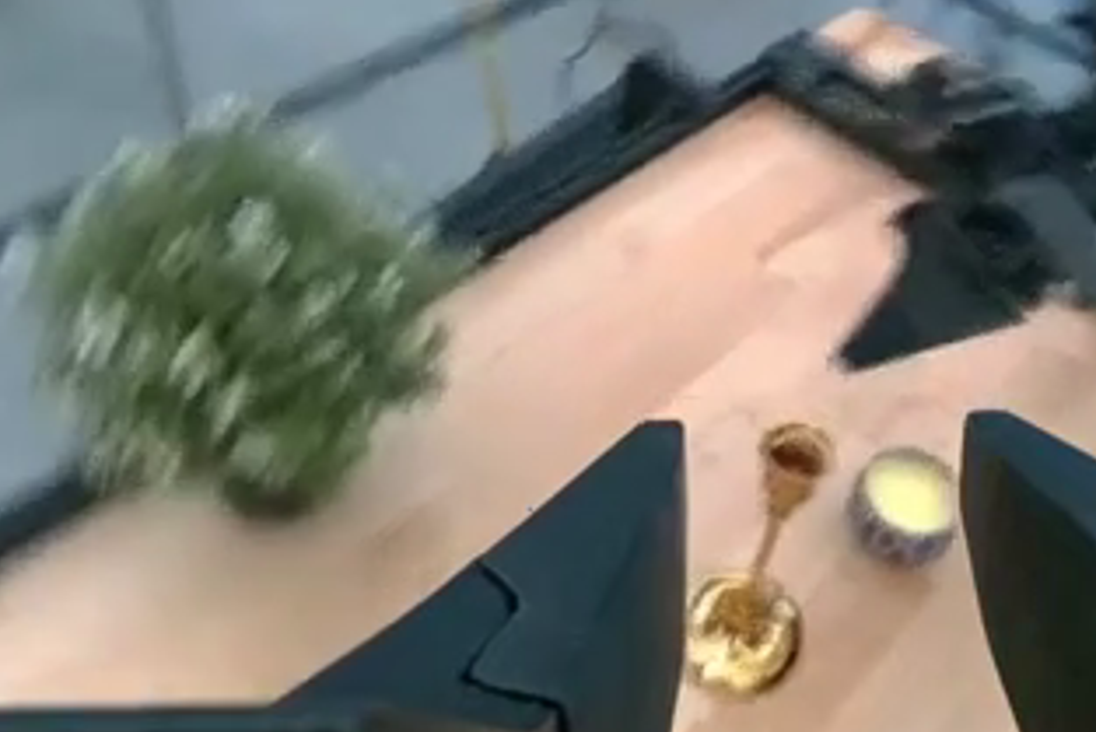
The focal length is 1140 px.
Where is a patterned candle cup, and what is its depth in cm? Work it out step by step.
Location: (905, 485)
Edge pixels: (901, 450), (901, 565)
Size in the image = 565 - 450 = 115 px
Actual size ≈ 6.5 cm
Distance from the camera = focal length × actual size / size in the image = 1140 × 6.5 / 115 = 64.4 cm
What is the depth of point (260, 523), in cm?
58.9
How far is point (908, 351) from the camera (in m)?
0.50
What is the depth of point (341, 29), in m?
2.33
